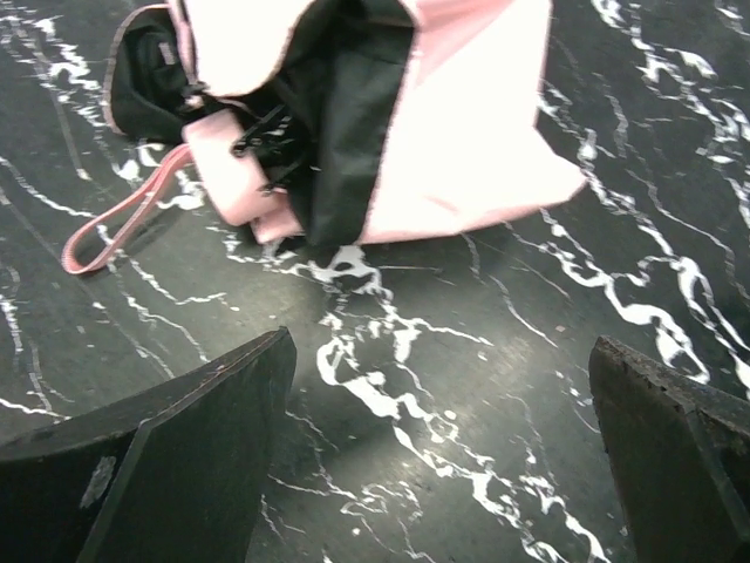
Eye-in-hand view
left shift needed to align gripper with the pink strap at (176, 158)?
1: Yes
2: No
1

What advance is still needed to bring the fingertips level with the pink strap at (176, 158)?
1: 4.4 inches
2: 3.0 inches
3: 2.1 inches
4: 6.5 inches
1

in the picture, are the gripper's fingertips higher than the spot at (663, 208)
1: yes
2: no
2

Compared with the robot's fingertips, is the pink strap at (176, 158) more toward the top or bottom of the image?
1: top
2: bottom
1

